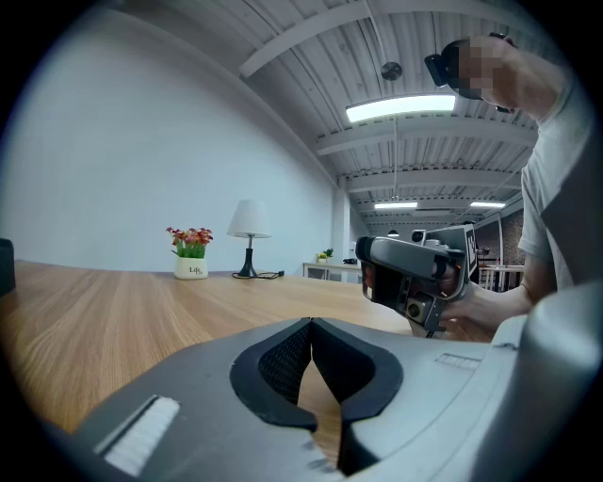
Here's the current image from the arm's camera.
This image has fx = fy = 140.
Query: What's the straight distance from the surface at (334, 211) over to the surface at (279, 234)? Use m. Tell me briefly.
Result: Roughly 1.63 m in a straight line.
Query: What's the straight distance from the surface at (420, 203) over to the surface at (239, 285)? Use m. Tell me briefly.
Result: Roughly 4.48 m in a straight line.
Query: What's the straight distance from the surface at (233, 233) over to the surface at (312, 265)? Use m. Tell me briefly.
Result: Roughly 1.42 m in a straight line.
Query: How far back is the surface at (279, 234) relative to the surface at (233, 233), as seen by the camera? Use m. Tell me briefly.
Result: 0.91 m behind.
